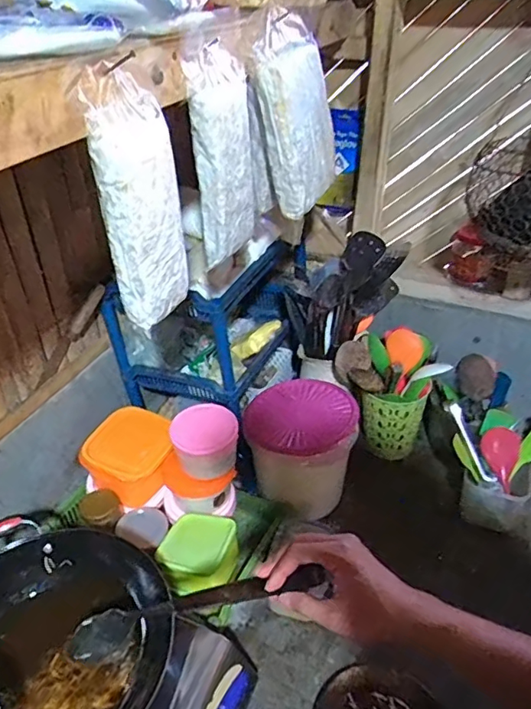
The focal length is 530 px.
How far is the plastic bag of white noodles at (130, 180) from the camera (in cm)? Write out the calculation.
Endpoints: (100, 62), (156, 325)
True size ≈ 25.9 cm
Size in pixels = √((156 − 100)² + (325 − 62)²) = 269 px
Distance from the camera = focal length × true size / size in pixels = 530 × 25.9 / 269 = 51.0 cm
